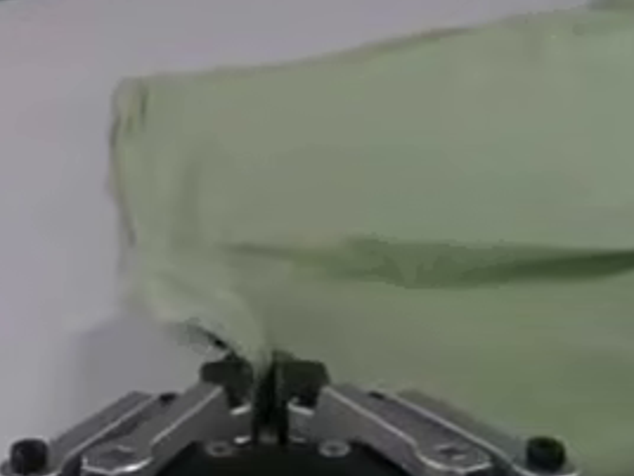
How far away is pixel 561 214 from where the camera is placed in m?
0.388

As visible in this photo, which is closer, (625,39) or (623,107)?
(623,107)

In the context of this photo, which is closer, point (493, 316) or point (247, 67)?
point (493, 316)

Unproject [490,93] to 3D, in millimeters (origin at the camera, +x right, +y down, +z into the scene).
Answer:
(102, -86, 477)

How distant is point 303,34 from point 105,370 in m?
0.323

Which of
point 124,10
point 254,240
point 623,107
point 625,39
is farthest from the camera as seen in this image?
point 124,10

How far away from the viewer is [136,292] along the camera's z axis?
35.9 cm

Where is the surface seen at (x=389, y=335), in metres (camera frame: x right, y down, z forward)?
(0.028, 0.039, 0.333)

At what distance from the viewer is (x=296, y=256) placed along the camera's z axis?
1.205 feet

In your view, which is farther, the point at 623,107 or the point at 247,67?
the point at 247,67

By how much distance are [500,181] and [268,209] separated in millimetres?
119

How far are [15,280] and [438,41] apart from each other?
316mm

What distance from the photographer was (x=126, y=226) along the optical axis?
0.400 metres

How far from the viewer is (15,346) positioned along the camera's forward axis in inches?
13.28

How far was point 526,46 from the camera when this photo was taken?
51.6 cm

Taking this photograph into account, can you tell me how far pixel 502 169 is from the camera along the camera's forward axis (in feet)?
1.379

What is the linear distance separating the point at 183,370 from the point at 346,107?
0.215 m

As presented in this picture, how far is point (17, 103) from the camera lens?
20.07 inches

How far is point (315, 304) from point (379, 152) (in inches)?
4.85

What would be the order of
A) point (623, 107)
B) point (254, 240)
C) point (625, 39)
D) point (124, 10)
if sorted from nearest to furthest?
point (254, 240)
point (623, 107)
point (625, 39)
point (124, 10)

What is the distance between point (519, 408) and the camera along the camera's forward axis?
0.302 meters

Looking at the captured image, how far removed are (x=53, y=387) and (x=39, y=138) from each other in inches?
8.23

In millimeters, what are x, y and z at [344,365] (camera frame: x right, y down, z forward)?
(10, 50, 318)
